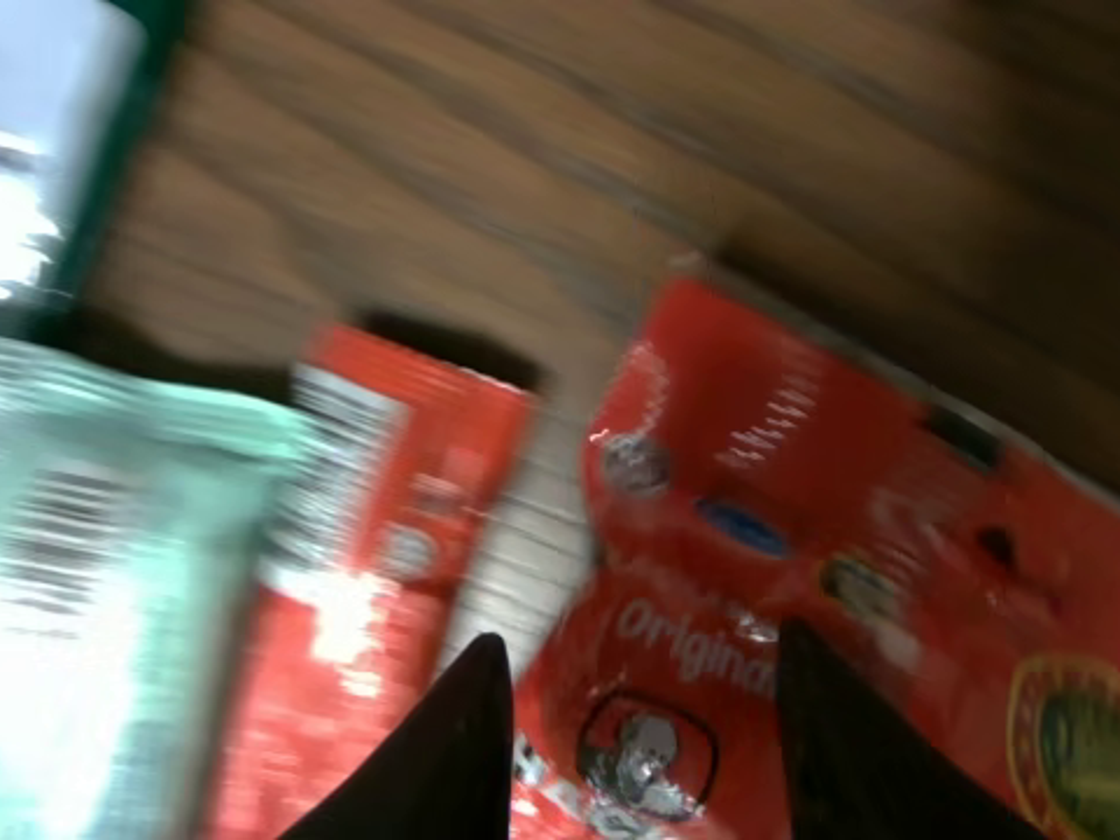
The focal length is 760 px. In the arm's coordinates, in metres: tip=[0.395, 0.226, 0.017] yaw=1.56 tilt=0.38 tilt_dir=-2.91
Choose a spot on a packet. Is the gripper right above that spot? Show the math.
Packet: at (85, 479)
Where the gripper would land: (628, 677)
Offset right in the image ~ -0.079 m
Offset up in the image ~ 0.024 m
Image right, in the arm's axes = (cos(yaw), sin(yaw)) = (cos(1.56), sin(1.56)) = (0.011, 1.000)
Image up, in the arm's axes = (-sin(yaw), cos(yaw)) = (-1.000, 0.011)
Move = offset right * image right + offset up * image up = -0.079 * (0.011, 1.000) + 0.024 * (-1.000, 0.011) = (-0.025, -0.079) m
Target = tip + move = (0.395, 0.226) + (-0.025, -0.079) = (0.370, 0.147) m
Distance to move = sqrt((-0.025)**2 + (-0.079)**2) = 0.083 m
Lined up (within 0.02 m)? 0.083 >= 0.02, so no
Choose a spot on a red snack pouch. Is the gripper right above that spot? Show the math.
Red snack pouch: at (423, 421)
Where the gripper would land: (628, 677)
Offset right in the image ~ -0.031 m
Offset up in the image ~ 0.033 m
Image right, in the arm's axes = (cos(yaw), sin(yaw)) = (cos(1.56), sin(1.56)) = (0.011, 1.000)
Image up, in the arm's axes = (-sin(yaw), cos(yaw)) = (-1.000, 0.011)
Move = offset right * image right + offset up * image up = -0.031 * (0.011, 1.000) + 0.033 * (-1.000, 0.011) = (-0.033, -0.031) m
Target = tip + move = (0.395, 0.226) + (-0.033, -0.031) = (0.362, 0.195) m
Distance to move = sqrt((-0.033)**2 + (-0.031)**2) = 0.045 m
Lined up (within 0.02 m)? 0.045 >= 0.02, so no
